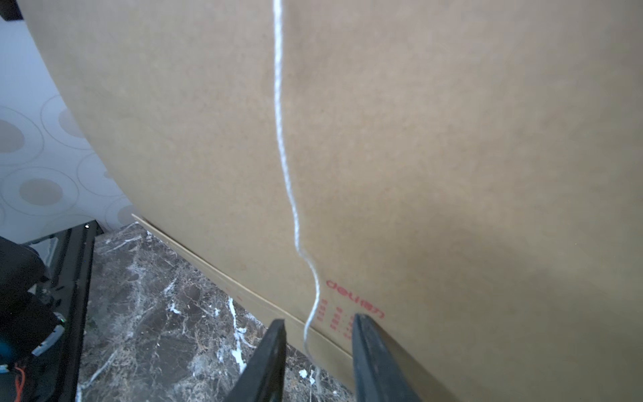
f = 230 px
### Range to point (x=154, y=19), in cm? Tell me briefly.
From the lens, point (x=154, y=19) is about 7.3 centimeters away.

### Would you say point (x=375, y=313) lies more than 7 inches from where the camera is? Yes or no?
No.

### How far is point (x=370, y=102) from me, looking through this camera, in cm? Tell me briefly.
The range from the camera to point (x=370, y=102) is 5.2 centimeters.

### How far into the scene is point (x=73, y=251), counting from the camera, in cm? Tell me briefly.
From where the picture was taken, point (x=73, y=251) is about 45.8 centimeters away.

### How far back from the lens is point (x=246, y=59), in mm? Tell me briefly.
Along the camera's viewing axis, point (x=246, y=59) is 61 millimeters out.

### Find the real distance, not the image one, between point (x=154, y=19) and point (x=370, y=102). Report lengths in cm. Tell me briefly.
A string stretched from point (x=154, y=19) to point (x=370, y=102) would measure 7.6 centimeters.

